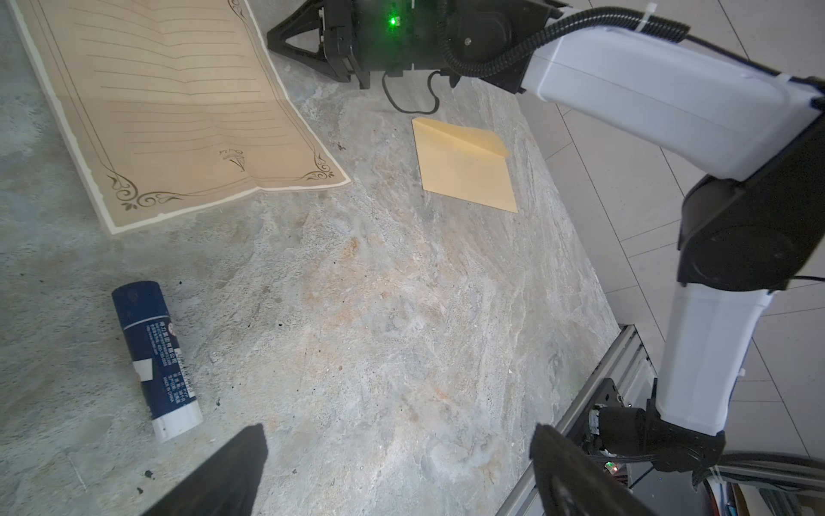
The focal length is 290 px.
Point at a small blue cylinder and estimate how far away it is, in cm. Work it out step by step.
Location: (142, 308)
Edge pixels: (133, 283), (181, 433)
Size in pixels = sqrt((181 - 133)^2 + (433 - 283)^2) = 157 px
Physical size ≈ 9.7 cm
Distance from the camera = focal length * physical size / size in pixels = 290 * 9.7 / 157 = 17.9 cm
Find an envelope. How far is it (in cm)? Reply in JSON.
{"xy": [462, 155], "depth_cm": 48.3}
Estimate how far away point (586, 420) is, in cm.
45.0
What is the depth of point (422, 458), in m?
0.29
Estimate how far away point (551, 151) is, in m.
0.70
